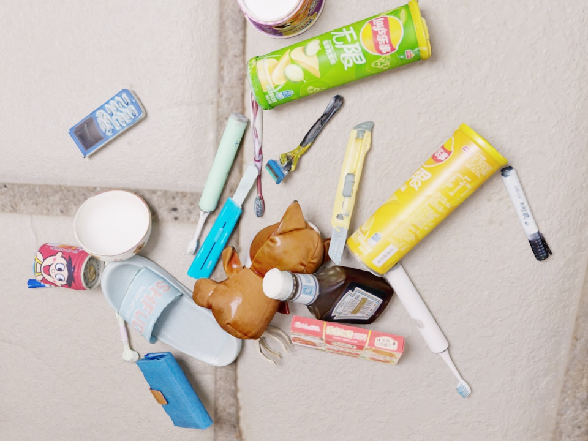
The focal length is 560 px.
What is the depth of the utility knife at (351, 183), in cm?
75.0
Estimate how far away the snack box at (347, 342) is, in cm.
79.8
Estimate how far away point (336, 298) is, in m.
0.72
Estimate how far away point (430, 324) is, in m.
0.77
